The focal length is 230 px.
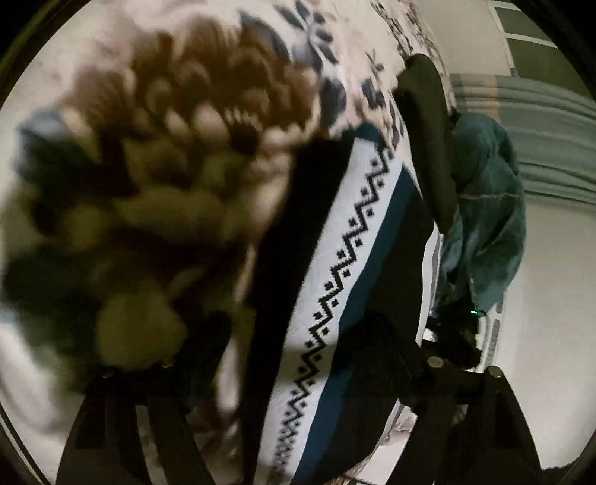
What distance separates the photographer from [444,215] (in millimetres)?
380

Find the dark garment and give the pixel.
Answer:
[335,239]

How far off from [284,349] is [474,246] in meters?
0.81

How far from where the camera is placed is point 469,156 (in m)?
0.48

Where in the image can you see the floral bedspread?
[168,123]

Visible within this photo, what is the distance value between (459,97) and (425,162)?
1.23 m

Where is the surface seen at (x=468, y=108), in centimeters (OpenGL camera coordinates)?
(103.2, 87.7, -89.0)

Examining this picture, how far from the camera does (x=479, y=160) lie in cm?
47.3

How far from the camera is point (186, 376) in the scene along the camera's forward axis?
6.5 cm

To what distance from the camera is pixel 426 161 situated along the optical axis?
0.29 meters

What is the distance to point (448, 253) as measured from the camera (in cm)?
58.4

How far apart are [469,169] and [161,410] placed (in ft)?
2.52

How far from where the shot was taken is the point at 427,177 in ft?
1.01

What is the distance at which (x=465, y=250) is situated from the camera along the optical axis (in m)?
0.61

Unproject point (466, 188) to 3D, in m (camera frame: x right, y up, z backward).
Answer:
(0.506, 0.194, -0.535)
